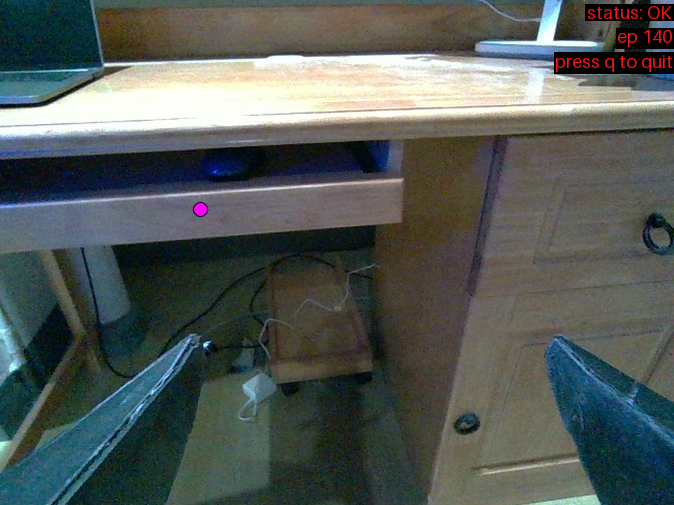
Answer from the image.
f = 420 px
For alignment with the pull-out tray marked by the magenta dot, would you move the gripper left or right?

Left.

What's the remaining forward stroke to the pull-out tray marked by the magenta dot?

0.265 meters.

